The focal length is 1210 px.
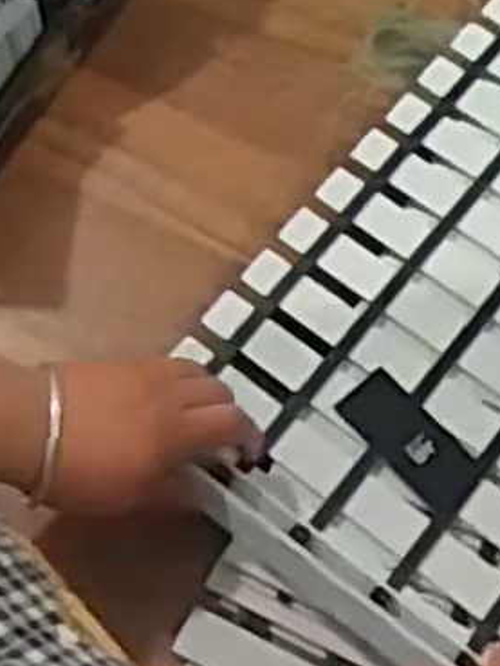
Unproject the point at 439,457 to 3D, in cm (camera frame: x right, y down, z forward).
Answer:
(11.2, 7.3, 71.7)

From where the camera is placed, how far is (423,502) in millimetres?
708

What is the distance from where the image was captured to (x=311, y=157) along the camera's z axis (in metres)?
0.837

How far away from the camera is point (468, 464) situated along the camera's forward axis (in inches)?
28.19

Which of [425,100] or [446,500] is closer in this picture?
[446,500]

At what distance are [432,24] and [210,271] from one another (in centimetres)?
26.6

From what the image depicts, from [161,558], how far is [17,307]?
202mm

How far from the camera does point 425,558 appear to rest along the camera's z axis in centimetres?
68.9

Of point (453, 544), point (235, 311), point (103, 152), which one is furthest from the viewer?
point (103, 152)

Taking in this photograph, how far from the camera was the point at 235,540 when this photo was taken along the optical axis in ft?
2.299

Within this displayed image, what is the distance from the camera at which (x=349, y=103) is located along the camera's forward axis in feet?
2.793

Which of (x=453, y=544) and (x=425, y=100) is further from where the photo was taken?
(x=425, y=100)

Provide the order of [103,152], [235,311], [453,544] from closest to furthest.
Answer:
[453,544]
[235,311]
[103,152]

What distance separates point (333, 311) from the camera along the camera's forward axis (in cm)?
76.4

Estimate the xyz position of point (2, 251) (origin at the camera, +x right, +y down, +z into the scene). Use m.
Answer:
(-0.164, -0.055, 0.815)

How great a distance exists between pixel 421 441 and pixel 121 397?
185 mm

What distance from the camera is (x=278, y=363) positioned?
2.466ft

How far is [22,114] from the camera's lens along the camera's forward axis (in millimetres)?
842

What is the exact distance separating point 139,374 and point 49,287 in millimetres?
145

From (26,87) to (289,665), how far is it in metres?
0.420

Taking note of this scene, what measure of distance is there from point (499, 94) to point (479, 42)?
0.157 feet

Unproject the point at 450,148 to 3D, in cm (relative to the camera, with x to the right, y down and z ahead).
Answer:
(13.7, -12.6, 81.4)
